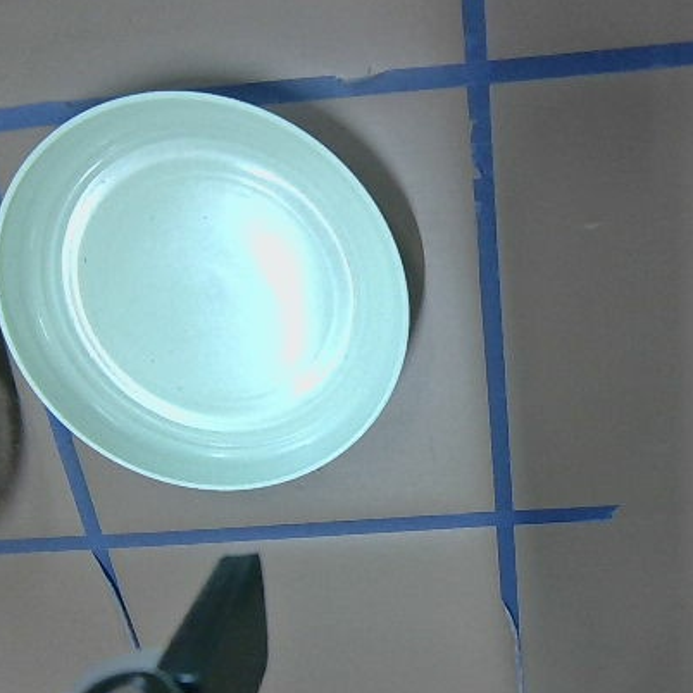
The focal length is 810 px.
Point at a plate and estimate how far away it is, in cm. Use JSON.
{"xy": [200, 281], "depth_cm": 39.2}
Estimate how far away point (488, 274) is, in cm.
39.3
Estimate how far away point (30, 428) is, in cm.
43.7
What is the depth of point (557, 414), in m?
0.423
